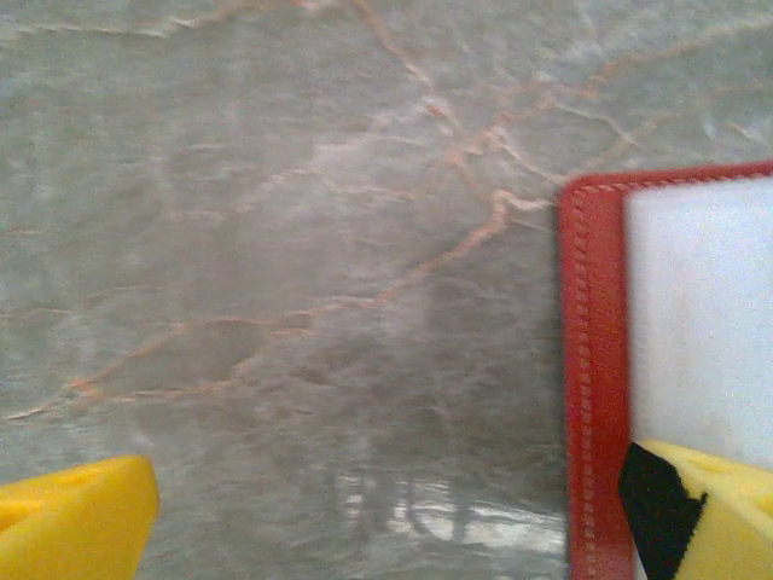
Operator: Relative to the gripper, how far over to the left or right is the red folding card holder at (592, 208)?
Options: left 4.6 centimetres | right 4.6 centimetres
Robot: right 4.6 centimetres
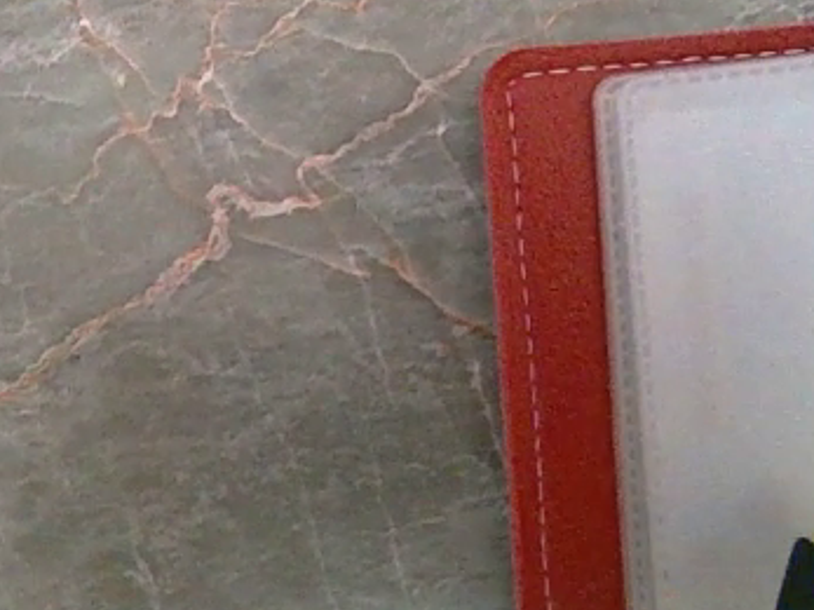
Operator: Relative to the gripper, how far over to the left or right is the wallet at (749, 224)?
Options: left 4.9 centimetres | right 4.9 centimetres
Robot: right 4.9 centimetres
